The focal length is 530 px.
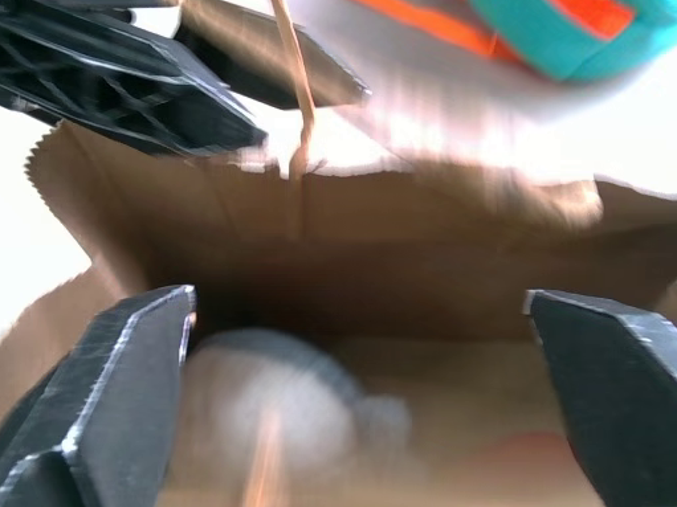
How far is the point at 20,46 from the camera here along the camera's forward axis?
0.414ft

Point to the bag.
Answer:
(341, 258)

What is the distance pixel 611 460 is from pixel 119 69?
118 mm

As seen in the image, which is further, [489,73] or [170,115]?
[489,73]

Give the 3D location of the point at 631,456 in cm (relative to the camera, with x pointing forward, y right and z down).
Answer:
(7.3, 4.0, 2.8)

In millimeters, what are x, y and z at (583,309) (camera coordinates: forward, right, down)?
(86, 40, 9)

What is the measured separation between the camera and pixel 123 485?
0.064 metres

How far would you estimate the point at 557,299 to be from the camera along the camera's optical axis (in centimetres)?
9.5

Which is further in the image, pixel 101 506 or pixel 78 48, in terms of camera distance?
pixel 78 48

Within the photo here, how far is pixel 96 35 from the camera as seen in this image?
11.2 centimetres

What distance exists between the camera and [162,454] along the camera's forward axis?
77 mm

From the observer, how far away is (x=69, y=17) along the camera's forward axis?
0.115m

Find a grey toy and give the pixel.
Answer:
(281, 409)

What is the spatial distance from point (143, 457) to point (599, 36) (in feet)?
1.423

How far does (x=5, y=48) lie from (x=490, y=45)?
39.4 centimetres

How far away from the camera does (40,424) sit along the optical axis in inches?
2.27

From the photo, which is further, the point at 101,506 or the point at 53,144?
the point at 53,144

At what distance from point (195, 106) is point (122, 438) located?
7.7cm

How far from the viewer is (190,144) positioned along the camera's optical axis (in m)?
0.122
